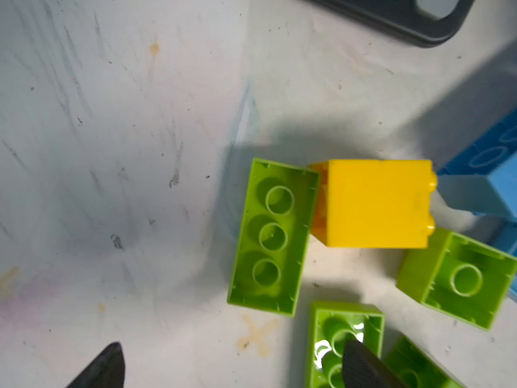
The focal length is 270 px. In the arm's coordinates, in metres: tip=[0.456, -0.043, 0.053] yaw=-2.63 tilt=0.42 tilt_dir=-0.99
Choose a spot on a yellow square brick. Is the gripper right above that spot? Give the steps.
Yellow square brick: at (374, 204)
Where the gripper would land: (232, 310)
Gap right in the picture ≈ 0.057 m
Gap up in the picture ≈ 0.047 m
Picture right, in the arm's axes = (cos(yaw), sin(yaw)) = (cos(-2.63), sin(-2.63)) = (-0.872, -0.490)
Picture up, in the arm's axes = (-sin(yaw), cos(yaw)) = (0.490, -0.872)
Move = gap right · picture right + gap up · picture up = 0.057 · (-0.872, -0.490) + 0.047 · (0.490, -0.872) = (-0.027, -0.069) m
Goal = tip + move = (0.456, -0.043) + (-0.027, -0.069) = (0.429, -0.112) m
Length of the move = √((-0.027)² + (-0.069)²) = 0.074 m
Lined up (within 0.02 m)? 0.074 ≥ 0.02, so no
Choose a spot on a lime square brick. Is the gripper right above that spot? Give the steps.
Lime square brick: at (457, 279)
Where the gripper would land: (232, 310)
Gap right in the picture ≈ 0.102 m
Gap up in the picture ≈ 0.014 m
Picture right, in the arm's axes = (cos(yaw), sin(yaw)) = (cos(-2.63), sin(-2.63)) = (-0.872, -0.490)
Picture up, in the arm's axes = (-sin(yaw), cos(yaw)) = (0.490, -0.872)
Move = gap right · picture right + gap up · picture up = 0.102 · (-0.872, -0.490) + 0.014 · (0.490, -0.872) = (-0.082, -0.062) m
Goal = tip + move = (0.456, -0.043) + (-0.082, -0.062) = (0.374, -0.105) m
Length of the move = √((-0.082)² + (-0.062)²) = 0.103 m
Lined up (within 0.02 m)? 0.103 ≥ 0.02, so no
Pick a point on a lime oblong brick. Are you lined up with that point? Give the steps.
Lime oblong brick: at (328, 326)
Where the gripper would land: (232, 310)
Gap right in the picture ≈ 0.046 m
Gap up in the picture ≈ -0.010 m
Picture right, in the arm's axes = (cos(yaw), sin(yaw)) = (cos(-2.63), sin(-2.63)) = (-0.872, -0.490)
Picture up, in the arm's axes = (-sin(yaw), cos(yaw)) = (0.490, -0.872)
Move = gap right · picture right + gap up · picture up = 0.046 · (-0.872, -0.490) + (-0.010) · (0.490, -0.872) = (-0.045, -0.014) m
Goal = tip + move = (0.456, -0.043) + (-0.045, -0.014) = (0.411, -0.057) m
Length of the move = √((-0.045)² + (-0.014)²) = 0.047 m
Lined up (within 0.02 m)? 0.047 ≥ 0.02, so no
